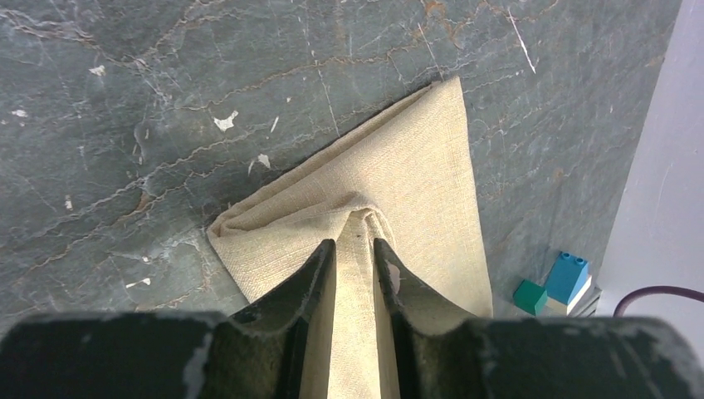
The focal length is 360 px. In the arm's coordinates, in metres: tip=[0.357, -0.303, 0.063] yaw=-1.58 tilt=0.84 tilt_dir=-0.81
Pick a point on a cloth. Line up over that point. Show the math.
Cloth: pixel (384, 186)
Spot straight below the gripper: (308, 220)
Gap right in the image ≈ 0.056 m
Gap up in the image ≈ 0.005 m
Image right, in the arm's axes = (cos(yaw), sin(yaw)) = (cos(-1.58), sin(-1.58)) = (-0.009, -1.000)
Image up, in the arm's axes = (-sin(yaw), cos(yaw)) = (1.000, -0.009)
Move = gap right · image right + gap up · image up = 0.056 · (-0.009, -1.000) + 0.005 · (1.000, -0.009) = (0.004, -0.056) m
Target = tip + move = (0.357, -0.303) + (0.004, -0.056) = (0.361, -0.359) m
Distance to move = √(0.004² + (-0.056)²) = 0.056 m
Already lined up (within 0.02 m)? 0.056 ≥ 0.02, so no
